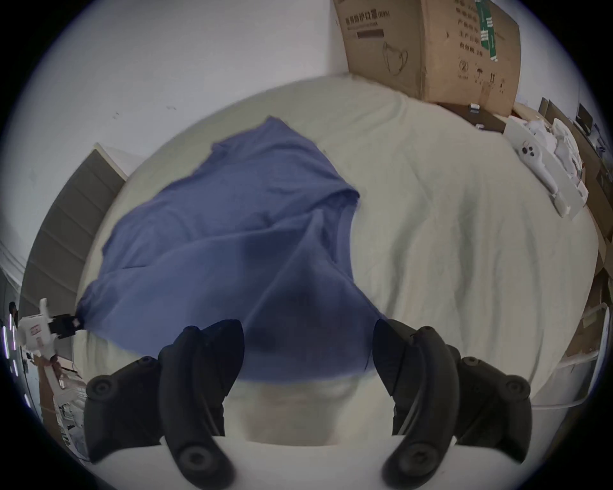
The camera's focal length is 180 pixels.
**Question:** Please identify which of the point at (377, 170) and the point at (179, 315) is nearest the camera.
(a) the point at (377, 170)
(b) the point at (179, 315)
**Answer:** (b) the point at (179, 315)

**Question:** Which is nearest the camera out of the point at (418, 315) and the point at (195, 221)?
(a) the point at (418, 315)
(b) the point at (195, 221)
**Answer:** (a) the point at (418, 315)

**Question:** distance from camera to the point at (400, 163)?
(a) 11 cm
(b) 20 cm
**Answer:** (b) 20 cm

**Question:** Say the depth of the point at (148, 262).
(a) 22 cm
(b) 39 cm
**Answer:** (a) 22 cm

